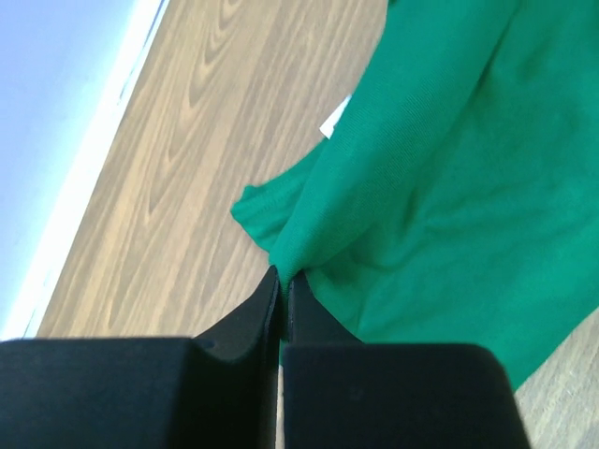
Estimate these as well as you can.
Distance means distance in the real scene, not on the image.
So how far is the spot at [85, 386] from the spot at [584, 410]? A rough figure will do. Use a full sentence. Measured point to point, the spot at [85, 386] and the spot at [584, 410] are 25 cm apart.
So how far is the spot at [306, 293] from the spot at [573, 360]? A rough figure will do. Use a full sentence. Measured point to point, the spot at [306, 293] and the spot at [573, 360] are 18 cm apart.
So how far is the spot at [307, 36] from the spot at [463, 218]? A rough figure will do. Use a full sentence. Measured point to point, the spot at [307, 36] and the spot at [463, 218] are 17 cm apart.
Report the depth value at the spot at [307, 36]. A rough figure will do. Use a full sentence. Judging by eye, the spot at [307, 36] is 26 cm from the camera.
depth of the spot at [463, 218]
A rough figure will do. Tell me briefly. The depth at the spot at [463, 218] is 19 cm.
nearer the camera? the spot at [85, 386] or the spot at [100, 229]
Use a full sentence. Of the spot at [100, 229] and the spot at [85, 386], the one nearer the lens is the spot at [85, 386].
